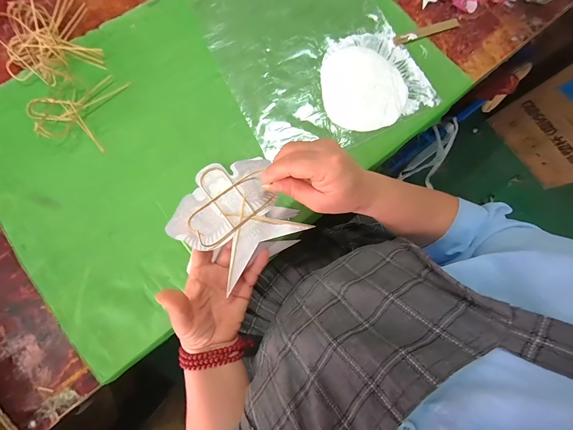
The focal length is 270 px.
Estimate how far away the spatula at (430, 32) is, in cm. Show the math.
Edges: (393, 41), (458, 21)
True span ≈ 11.2 cm
Span in pixels = √((458 - 393)² + (41 - 21)²) = 68 px
Distance = focal length × true span / span in pixels = 270 × 11.2 / 68 = 44.5 cm
